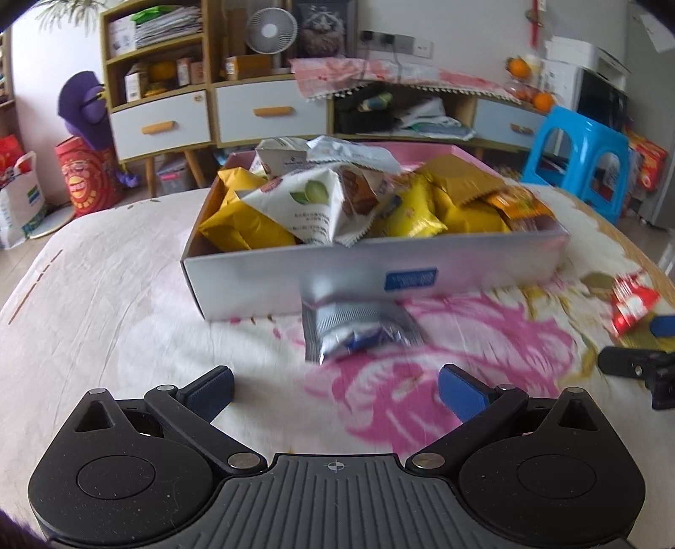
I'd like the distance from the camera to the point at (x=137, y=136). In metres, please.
0.812 m, roughly.
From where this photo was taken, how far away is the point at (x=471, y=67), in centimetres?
103.2 cm, roughly.
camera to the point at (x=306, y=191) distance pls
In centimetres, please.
Estimated at 16.5 cm.
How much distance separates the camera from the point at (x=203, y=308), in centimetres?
Around 17.0 cm.
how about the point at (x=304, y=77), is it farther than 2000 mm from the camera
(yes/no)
no
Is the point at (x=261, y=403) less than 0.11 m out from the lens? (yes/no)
no
